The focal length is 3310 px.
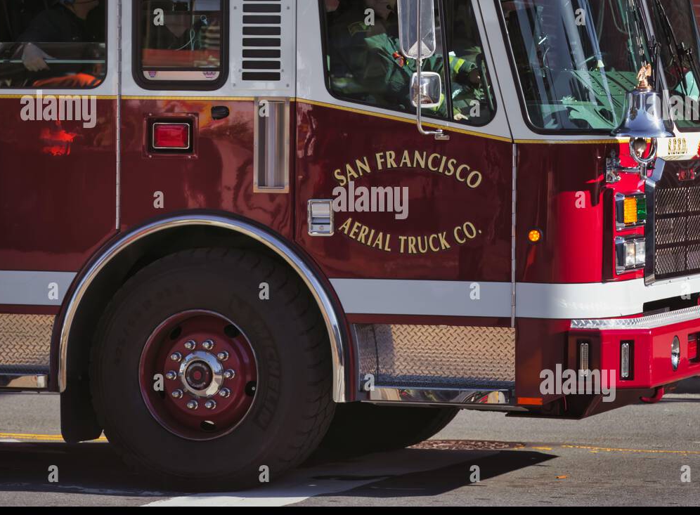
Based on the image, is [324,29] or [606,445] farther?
[606,445]

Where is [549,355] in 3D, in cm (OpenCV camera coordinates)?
(90, 44, 1493)

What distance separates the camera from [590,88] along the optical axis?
49.6 ft

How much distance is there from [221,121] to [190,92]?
21 cm

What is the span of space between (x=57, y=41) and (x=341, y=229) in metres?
1.75

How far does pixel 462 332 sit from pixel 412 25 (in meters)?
1.60

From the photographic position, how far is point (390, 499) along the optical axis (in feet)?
51.1

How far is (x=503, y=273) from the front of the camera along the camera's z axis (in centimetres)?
1506

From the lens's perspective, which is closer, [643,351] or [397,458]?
[643,351]

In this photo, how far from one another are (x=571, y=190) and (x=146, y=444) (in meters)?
2.53

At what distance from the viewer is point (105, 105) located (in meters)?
15.8

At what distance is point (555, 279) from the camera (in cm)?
1488

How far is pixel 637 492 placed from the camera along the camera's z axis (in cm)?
1616

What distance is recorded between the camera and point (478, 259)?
15107 millimetres

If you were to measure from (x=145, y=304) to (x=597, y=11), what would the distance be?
2547 millimetres

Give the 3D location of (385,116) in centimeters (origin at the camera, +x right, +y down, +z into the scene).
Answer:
(16, -65, 1521)

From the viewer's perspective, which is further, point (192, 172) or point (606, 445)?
point (606, 445)

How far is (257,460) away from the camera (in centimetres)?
1552

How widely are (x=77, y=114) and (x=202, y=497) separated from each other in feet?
6.36

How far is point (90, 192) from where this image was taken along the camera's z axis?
15819mm
